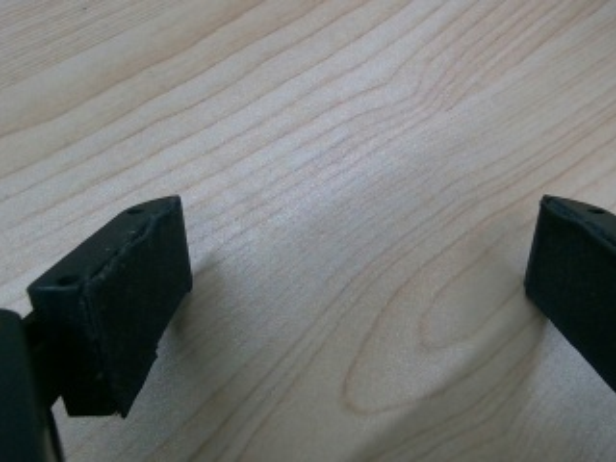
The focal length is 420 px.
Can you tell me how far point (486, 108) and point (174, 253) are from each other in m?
0.10

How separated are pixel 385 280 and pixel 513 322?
0.102ft

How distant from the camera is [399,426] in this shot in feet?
0.29

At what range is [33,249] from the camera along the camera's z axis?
0.350ft

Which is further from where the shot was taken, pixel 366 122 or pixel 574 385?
pixel 366 122

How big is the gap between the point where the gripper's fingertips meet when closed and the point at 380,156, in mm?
28

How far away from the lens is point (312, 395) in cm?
9.1

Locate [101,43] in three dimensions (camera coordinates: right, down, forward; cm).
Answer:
(-6.5, -5.9, 13.5)

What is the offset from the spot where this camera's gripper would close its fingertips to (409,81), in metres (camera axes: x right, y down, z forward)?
(0.015, -0.053, 0.012)

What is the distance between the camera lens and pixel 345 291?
3.92 inches

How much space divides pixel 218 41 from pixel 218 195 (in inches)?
2.19

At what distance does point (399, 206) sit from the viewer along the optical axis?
0.11m

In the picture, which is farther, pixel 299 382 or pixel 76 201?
pixel 76 201

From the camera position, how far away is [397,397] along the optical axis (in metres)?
0.09

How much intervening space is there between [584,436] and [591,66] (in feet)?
0.35

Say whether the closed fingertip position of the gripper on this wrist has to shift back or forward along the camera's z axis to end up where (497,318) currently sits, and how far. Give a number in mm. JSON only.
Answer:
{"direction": "back", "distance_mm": 17}

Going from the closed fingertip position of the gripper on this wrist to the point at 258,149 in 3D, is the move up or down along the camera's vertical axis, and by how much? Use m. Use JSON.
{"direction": "up", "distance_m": 0.030}

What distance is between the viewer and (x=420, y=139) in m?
0.12

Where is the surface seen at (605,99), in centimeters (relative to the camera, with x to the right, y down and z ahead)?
(9.0, -4.0, 12.0)

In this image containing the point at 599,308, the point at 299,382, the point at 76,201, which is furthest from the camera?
the point at 76,201

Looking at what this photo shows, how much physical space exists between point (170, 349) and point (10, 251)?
0.05 meters

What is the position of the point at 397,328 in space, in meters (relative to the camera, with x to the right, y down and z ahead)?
(0.021, 0.022, 0.096)

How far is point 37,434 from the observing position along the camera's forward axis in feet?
0.14

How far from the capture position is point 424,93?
0.12 m

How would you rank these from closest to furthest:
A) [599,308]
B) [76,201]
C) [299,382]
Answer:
[599,308], [299,382], [76,201]

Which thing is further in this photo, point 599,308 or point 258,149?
point 258,149
